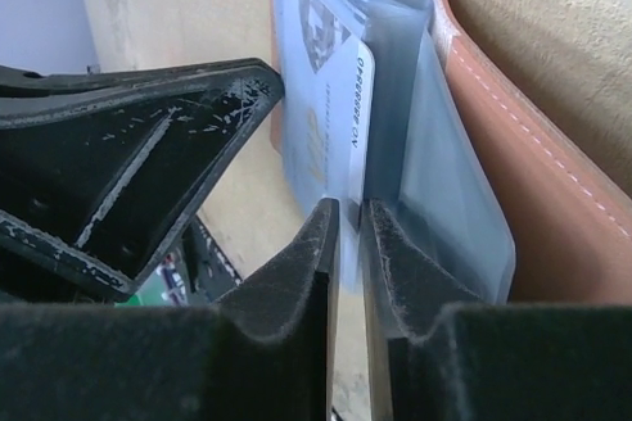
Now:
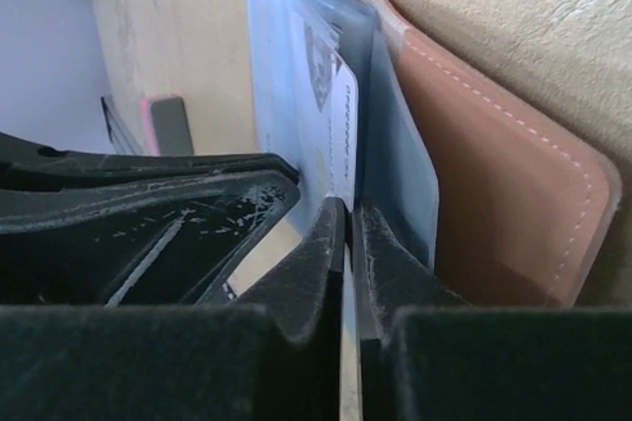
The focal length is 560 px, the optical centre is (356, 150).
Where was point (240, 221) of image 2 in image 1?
moved
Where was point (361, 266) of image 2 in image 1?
on the gripper
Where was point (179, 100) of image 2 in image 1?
hidden
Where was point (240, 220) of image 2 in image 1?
moved
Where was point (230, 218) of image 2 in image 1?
moved
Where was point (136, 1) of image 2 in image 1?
out of view
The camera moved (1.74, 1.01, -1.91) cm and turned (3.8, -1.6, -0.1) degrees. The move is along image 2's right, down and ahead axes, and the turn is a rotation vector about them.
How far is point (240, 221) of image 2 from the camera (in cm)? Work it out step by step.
Same point in image 1: it moved, so can't triangulate
Depth: about 17.8 cm
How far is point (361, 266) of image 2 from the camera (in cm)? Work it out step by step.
Same point in image 1: it moves with the camera, so can't triangulate
Depth: about 9.8 cm
